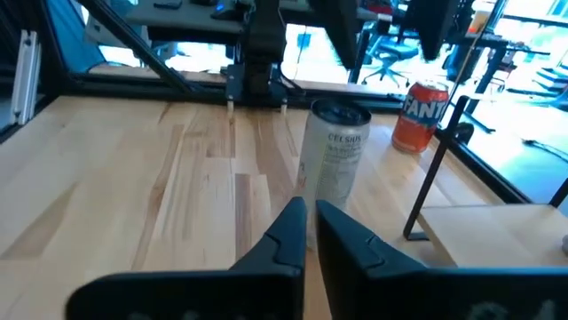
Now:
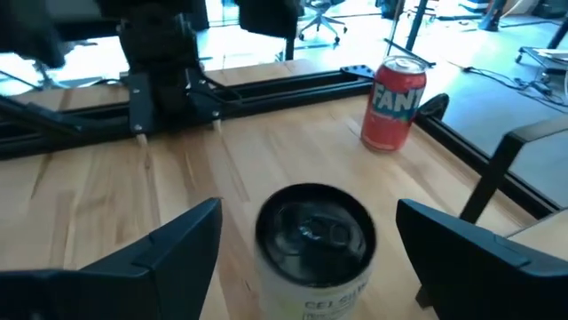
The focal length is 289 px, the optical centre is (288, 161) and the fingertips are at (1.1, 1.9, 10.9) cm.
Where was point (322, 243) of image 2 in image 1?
[342, 114]
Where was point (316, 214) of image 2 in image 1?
[342, 108]
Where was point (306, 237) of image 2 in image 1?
[335, 112]
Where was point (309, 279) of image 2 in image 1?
[333, 121]
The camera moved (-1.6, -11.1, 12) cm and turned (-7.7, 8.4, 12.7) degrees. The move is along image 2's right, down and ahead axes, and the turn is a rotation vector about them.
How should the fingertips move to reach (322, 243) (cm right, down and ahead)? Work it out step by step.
Match in image 1: (342, 114)
Lens distortion: small
Corrected for the turn = (342, 114) rotated by (7.7, -8.4, -12.7) degrees = (284, 68)
Shift in y = 68 - 243 = -175 px
Pixels from centre = 68 - 161 = -93 px
Depth = (focal length × move down - pixels from centre × move ahead) / shift = (289 × (-11.1) - (-93) × 12) / (-175) = (-3207.9 - (-1116)) / (-175) = -2091.9 / (-175) = 12.0 cm
Right of the camera = (x - centre x) × depth / focal length = (322 - 288) × 12.0 / 289 = 1.4 cm
Down from the camera = (y - centre y) × depth / focal length = (243 - 161) × 12.0 / 289 = 3.4 cm
Offset = (right, down, depth) - fingertips = (1.4, 3.4, 12.0) - (1.1, 1.9, 10.9) = (0.3, 1.5, 1.1) cm
Between the fingers? maybe
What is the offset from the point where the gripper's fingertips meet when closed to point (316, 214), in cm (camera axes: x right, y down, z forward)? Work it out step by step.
Match in image 1: (342, 108)
Lens distortion: small
Corrected for the turn = (342, 108) rotated by (7.7, -8.4, -12.7) degrees = (283, 62)
Shift in y = 62 - 214 = -152 px
Pixels from centre = 62 - 161 = -99 px
Depth = (focal length × move down - pixels from centre × move ahead) / shift = (289 × (-11.1) - (-99) × 12) / (-152) = (-3207.9 - (-1188)) / (-152) = -2019.9 / (-152) = 13.3 cm
Right of the camera = (x - centre x) × depth / focal length = (316 - 288) × 13.3 / 289 = 1.3 cm
Down from the camera = (y - centre y) × depth / focal length = (214 - 161) × 13.3 / 289 = 2.4 cm
Offset = (right, down, depth) - fingertips = (1.3, 2.4, 13.3) - (1.1, 1.9, 10.9) = (0.2, 0.5, 2.4) cm
Between the fingers? no
